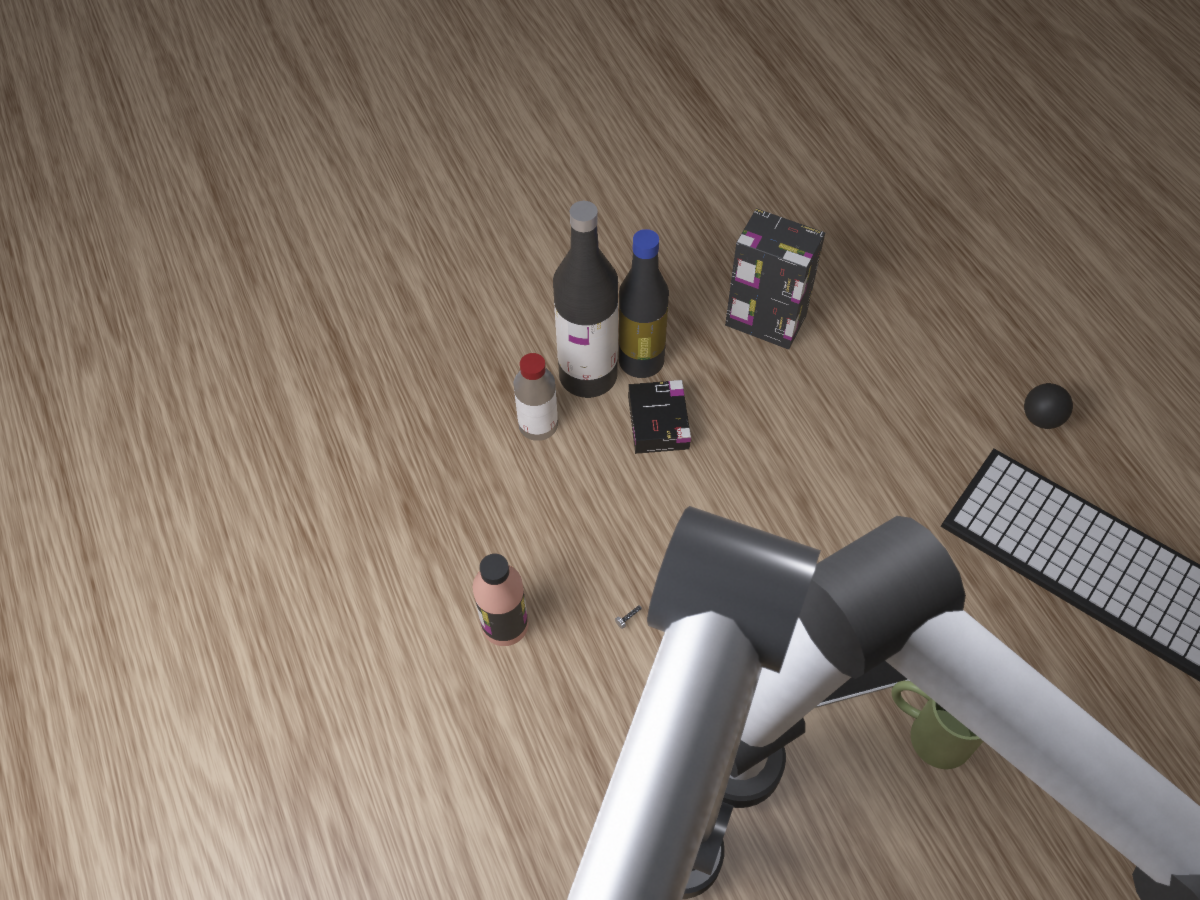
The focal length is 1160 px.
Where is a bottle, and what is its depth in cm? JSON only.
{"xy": [586, 310], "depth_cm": 133.6}
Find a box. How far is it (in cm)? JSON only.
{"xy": [773, 277], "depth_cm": 142.6}
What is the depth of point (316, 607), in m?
1.337
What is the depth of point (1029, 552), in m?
1.348
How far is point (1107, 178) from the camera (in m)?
1.682
